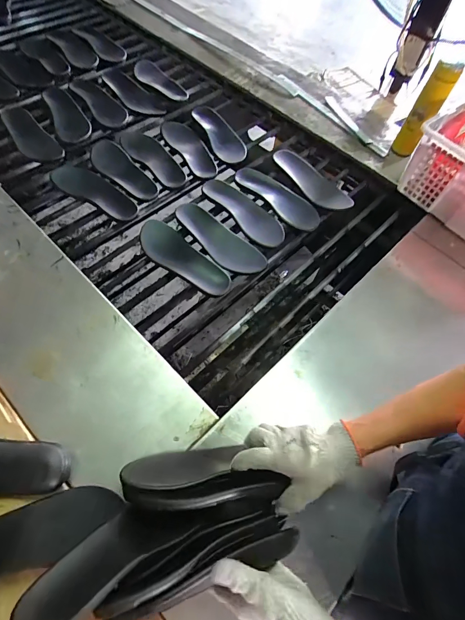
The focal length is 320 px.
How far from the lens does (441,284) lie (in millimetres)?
752

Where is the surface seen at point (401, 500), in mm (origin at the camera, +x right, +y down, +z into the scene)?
(221, 252, 419)

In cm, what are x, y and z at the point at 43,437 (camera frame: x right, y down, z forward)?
(-30.6, 20.6, 51.1)

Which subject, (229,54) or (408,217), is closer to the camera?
(408,217)

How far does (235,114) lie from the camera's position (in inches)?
41.58

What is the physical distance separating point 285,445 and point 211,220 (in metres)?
0.556

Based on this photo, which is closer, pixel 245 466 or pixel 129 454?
pixel 245 466

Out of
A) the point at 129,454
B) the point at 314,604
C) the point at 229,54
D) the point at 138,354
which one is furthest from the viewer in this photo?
the point at 229,54

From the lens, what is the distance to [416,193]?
0.834 meters

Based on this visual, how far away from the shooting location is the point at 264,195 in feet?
2.778

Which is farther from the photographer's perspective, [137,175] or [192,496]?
[137,175]

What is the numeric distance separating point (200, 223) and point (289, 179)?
11.12 inches

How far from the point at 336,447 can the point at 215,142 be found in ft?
2.830

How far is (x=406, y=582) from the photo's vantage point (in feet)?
1.192

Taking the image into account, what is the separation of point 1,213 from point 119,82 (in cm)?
59.7

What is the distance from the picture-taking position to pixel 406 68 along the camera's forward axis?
3.557 ft

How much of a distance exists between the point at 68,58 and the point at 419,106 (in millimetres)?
1075

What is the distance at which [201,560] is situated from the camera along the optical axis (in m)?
0.385

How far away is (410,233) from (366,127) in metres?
0.383

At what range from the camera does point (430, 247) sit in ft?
2.580

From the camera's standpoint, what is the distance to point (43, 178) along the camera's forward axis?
2.791ft

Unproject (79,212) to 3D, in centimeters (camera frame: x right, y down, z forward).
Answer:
(-40.9, -25.7, 86.5)

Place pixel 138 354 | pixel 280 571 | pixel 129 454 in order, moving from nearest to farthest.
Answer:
pixel 280 571
pixel 129 454
pixel 138 354
